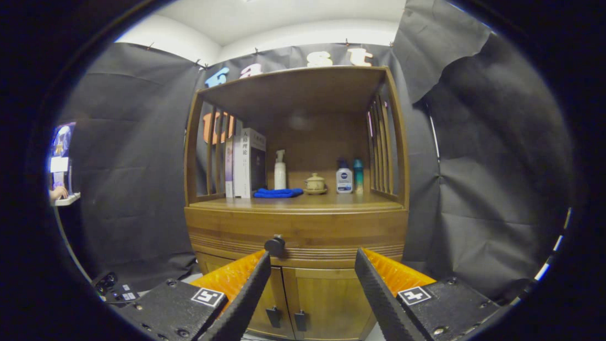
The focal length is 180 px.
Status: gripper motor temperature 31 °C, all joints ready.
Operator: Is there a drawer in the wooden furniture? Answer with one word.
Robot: Yes
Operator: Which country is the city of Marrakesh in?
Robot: Marrakesh is in Morocco.
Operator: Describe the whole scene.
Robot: A wooden cabinet with an open shelf stands in front of dark sheeting hung on the walls. The shelf holds bottles, boxes, a small lidded pot and a folded blue cloth. Two gripper fingers with orange parts reach in from the bottom of the view.
Operator: Report the depth value at the blue cloth at [277, 192]. A rough figure will do.
Robot: approximately 58 cm
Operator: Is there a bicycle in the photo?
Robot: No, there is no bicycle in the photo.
Operator: distance from the wooden cabinet at [298, 223] to the small lidded cup at [315, 183]? A rough figure will do.
Robot: approximately 29 cm
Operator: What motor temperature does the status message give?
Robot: 31 °C
